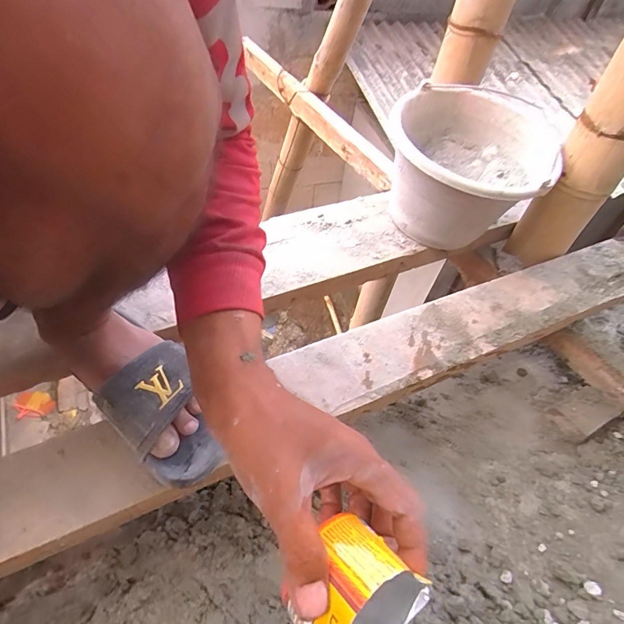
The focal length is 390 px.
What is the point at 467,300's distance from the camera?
0.565 metres

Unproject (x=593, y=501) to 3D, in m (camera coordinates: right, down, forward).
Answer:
(0.381, 0.256, 0.529)

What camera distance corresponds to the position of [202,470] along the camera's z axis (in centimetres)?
37.6

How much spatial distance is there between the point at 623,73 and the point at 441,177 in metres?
0.257

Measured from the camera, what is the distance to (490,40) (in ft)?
1.860

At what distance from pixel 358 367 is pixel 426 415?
0.217 m

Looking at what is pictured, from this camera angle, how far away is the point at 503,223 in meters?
0.681

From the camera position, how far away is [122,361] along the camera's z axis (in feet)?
1.318

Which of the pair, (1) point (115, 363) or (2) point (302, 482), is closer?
(2) point (302, 482)

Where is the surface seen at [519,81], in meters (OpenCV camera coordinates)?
(0.807, -0.897, 1.517)

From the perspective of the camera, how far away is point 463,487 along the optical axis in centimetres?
54.9

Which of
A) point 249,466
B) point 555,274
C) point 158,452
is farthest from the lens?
point 555,274

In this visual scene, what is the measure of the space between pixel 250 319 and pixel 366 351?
0.270m

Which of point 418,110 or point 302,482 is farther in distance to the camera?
point 418,110

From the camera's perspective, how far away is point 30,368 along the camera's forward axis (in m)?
0.466

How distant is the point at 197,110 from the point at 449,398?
2.009ft

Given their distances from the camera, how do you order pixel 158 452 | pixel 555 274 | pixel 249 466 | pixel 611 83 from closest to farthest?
pixel 249 466 → pixel 158 452 → pixel 611 83 → pixel 555 274

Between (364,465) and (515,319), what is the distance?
0.413 metres

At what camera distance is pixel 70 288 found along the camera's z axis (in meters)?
0.255

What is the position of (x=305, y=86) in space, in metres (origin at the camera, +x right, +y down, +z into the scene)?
(-0.018, -0.589, 1.022)

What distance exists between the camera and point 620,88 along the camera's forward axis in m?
0.490

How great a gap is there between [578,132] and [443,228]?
0.201 metres

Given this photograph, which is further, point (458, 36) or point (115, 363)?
point (458, 36)
